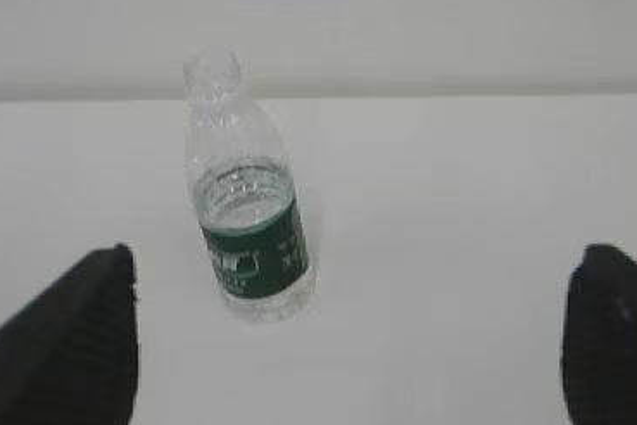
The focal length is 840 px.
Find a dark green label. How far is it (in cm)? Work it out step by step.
Position in the image: (263, 261)
Opposite edges: (214, 269), (303, 241)
Size in the image = √((303 - 214)² + (269 - 241)²) = 93 px
Real size ≈ 5.5 cm
Distance from the camera = focal length × real size / size in the image = 840 × 5.5 / 93 = 49.7 cm
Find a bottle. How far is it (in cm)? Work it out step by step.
Position in the image: (239, 175)
Opposite edges: (191, 198), (288, 174)
Size in the image = √((288 - 191)² + (198 - 174)²) = 100 px
Real size ≈ 5.6 cm
Distance from the camera = focal length × real size / size in the image = 840 × 5.6 / 100 = 47.0 cm
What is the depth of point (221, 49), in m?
0.707
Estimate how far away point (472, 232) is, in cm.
57.1
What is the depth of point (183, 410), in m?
0.483
